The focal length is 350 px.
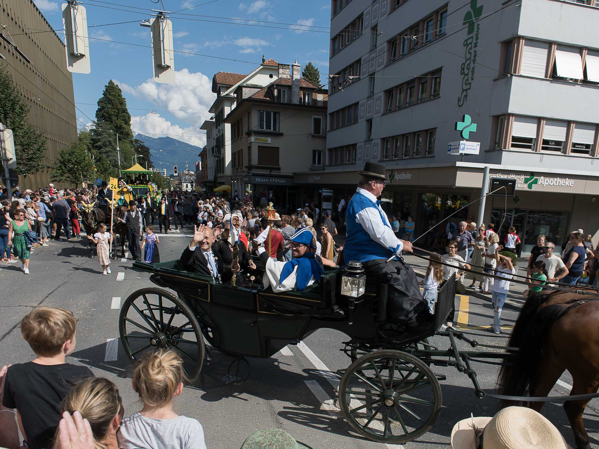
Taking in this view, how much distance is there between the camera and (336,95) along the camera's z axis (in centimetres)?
2553

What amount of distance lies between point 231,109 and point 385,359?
127 ft

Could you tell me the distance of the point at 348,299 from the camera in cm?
330

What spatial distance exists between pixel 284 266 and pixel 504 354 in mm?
2293

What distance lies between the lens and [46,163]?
113ft

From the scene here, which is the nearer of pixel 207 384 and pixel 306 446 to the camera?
pixel 306 446

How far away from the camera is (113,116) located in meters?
58.3

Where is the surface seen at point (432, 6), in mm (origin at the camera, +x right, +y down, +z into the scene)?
(6119, -10038, 15756)

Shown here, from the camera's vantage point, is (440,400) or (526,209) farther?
(526,209)

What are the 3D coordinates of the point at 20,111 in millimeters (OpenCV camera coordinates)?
(-12173, -4934, 15552)

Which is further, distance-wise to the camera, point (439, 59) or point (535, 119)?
point (439, 59)

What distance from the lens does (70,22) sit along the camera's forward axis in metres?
5.78

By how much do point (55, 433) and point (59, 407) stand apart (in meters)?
0.41

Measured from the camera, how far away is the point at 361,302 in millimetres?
3268

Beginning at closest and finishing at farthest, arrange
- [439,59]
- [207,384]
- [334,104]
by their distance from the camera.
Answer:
[207,384], [439,59], [334,104]

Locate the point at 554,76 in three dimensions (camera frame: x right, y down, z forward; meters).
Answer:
(9.45, -5.49, 12.56)

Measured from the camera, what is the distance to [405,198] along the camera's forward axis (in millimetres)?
17895

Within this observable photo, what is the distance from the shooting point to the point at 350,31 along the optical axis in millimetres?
23678

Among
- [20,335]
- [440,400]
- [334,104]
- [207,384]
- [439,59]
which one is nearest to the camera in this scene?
[440,400]

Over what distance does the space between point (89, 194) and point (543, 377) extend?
25.0 meters

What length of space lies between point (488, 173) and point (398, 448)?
33.1 feet

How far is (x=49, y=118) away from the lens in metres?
37.4

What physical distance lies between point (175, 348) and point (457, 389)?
331 cm
